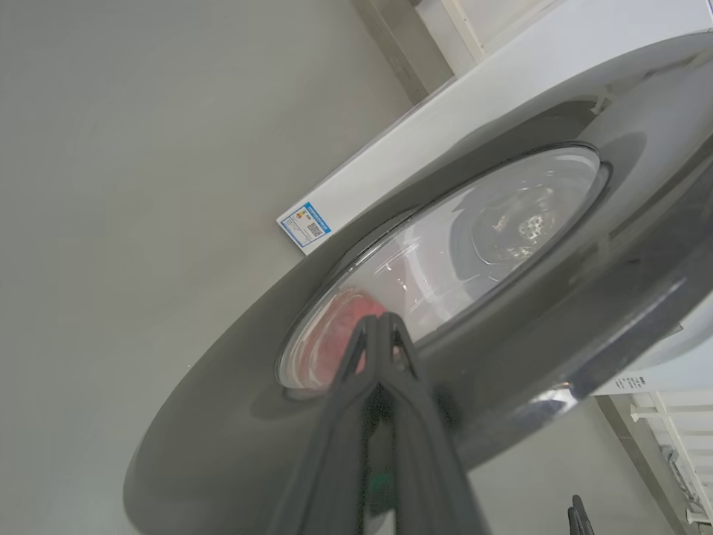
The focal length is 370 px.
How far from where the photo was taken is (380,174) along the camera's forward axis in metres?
0.511

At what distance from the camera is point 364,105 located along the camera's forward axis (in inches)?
38.05

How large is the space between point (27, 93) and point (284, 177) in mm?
404

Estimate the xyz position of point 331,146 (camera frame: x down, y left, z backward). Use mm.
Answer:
(-291, 59, -873)

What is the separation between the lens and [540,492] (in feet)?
3.369

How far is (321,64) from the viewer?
3.014ft

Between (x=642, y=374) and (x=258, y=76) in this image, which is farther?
(x=258, y=76)

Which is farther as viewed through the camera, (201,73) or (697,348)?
(201,73)

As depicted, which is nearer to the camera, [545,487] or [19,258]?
[19,258]

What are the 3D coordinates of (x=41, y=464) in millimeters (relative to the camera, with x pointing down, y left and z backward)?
(231, 369, -442)

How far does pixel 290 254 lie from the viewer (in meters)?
0.737

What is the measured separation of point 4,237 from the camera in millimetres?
477

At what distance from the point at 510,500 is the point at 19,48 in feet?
4.491

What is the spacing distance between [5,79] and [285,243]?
1.533 ft

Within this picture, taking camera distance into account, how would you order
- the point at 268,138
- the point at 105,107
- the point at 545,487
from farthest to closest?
the point at 545,487 > the point at 268,138 > the point at 105,107

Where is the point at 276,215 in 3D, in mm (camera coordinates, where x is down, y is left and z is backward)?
(-103, 159, -740)

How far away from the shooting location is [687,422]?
1284mm

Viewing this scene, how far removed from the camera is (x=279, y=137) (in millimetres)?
789

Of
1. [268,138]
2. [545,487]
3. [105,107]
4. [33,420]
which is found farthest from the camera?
[545,487]

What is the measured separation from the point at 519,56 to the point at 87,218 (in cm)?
60.0

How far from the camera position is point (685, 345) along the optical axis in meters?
0.466

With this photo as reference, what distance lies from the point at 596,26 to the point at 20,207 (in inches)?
27.60

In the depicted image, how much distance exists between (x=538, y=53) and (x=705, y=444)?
1775 mm
